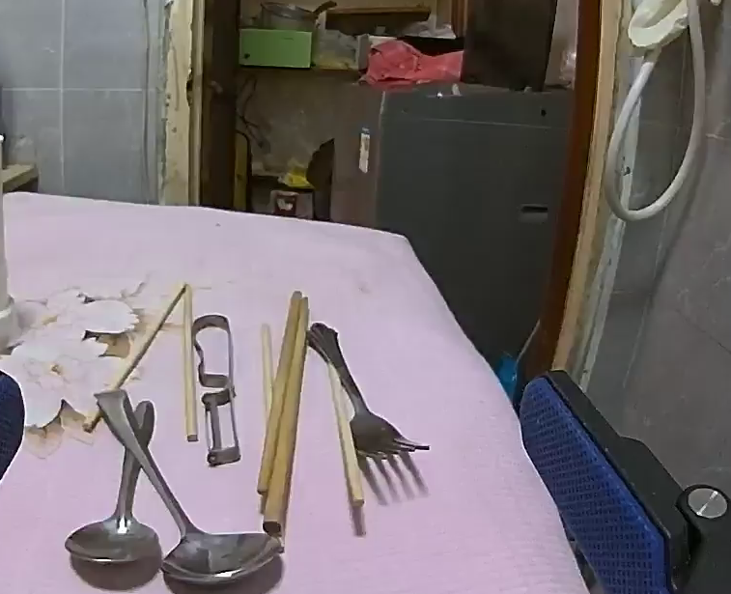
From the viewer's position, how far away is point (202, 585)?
0.19 metres

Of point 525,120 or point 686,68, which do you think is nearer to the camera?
point 686,68

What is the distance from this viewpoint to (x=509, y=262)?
1.38 metres

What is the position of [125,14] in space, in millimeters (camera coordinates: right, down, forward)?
(-345, -410, 744)

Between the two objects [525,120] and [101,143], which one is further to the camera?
[525,120]

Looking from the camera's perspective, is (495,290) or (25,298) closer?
(25,298)

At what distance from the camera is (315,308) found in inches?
16.93

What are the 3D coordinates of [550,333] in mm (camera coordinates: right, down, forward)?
(366, 80, 1135)

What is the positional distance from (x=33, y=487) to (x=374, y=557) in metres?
0.14

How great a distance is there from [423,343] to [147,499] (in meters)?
0.21

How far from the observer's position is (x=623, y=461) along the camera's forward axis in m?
0.09

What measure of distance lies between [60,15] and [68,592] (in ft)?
2.74

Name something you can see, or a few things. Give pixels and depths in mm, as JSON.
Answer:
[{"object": "spoons", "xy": [210, 557], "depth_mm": 194}]

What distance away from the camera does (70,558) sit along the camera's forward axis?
0.19 meters

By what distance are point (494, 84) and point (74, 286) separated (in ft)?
4.32

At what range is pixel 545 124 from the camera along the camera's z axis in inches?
50.28

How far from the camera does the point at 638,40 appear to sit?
74.5 cm

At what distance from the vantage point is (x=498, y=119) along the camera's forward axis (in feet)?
4.10
